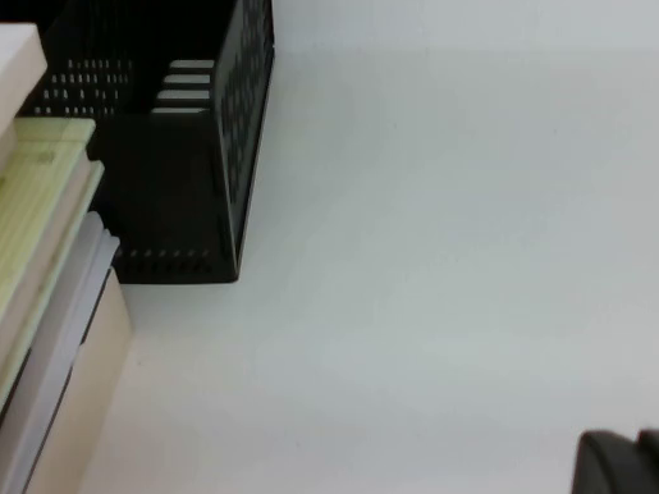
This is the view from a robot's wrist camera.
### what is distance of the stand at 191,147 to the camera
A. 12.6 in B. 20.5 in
A

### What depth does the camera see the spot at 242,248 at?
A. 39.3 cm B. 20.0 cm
A

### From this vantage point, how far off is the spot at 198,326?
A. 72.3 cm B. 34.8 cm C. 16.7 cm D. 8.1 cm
B

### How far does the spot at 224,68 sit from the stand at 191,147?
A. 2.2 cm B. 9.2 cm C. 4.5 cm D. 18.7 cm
C

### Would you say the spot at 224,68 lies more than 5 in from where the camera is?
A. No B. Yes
B

